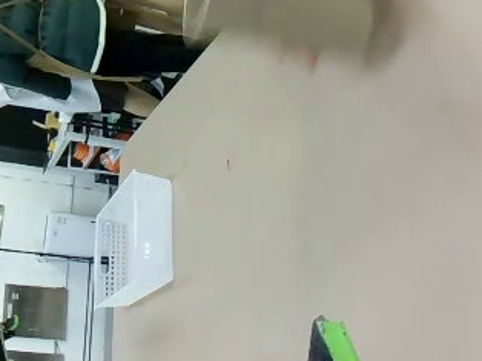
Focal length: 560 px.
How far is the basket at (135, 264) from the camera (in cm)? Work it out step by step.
Physical size ≈ 23.7 cm
Edges: (134, 172), (134, 301)
Size in pixels = 301 - 172 = 129 px
Depth = focal length * physical size / size in pixels = 560 * 23.7 / 129 = 102.9 cm
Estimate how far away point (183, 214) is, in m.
0.953
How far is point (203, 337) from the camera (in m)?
0.808
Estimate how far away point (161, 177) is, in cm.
108.1
